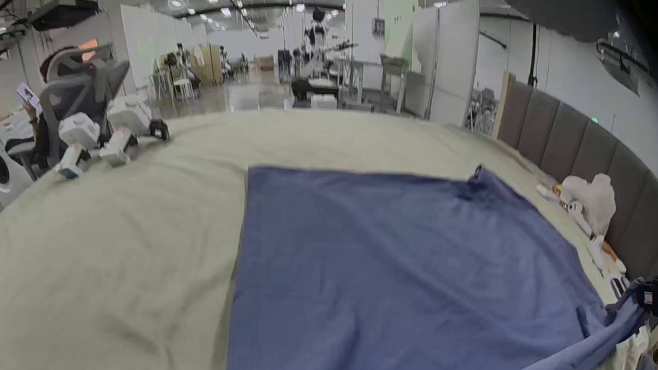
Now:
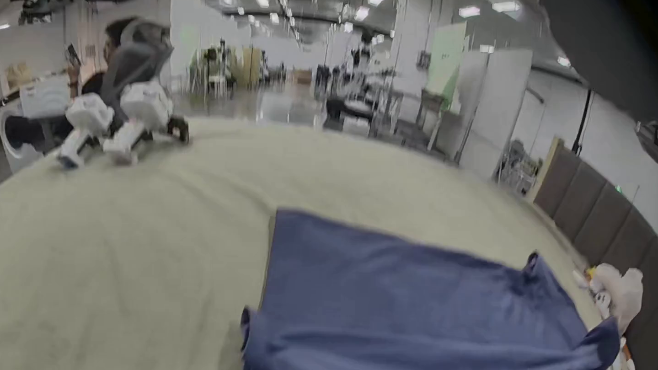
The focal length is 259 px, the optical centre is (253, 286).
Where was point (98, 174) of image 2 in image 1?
[100, 176]
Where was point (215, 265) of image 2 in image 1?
[209, 208]
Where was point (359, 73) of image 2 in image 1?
[317, 51]
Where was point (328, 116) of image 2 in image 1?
[295, 98]
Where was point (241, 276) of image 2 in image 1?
[228, 211]
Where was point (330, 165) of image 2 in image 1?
[291, 135]
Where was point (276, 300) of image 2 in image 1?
[254, 218]
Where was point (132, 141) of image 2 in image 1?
[123, 145]
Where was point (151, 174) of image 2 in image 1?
[145, 167]
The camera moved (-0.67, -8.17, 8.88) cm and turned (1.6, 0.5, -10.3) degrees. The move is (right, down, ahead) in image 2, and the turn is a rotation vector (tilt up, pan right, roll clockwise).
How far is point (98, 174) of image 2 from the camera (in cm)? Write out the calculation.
Match in image 1: (100, 176)
Lens distortion: too large to triangulate
Depth ≈ 39.4 cm
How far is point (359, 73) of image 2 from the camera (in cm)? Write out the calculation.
Match in image 1: (317, 51)
Lens distortion: too large to triangulate
Depth ≈ 259.7 cm
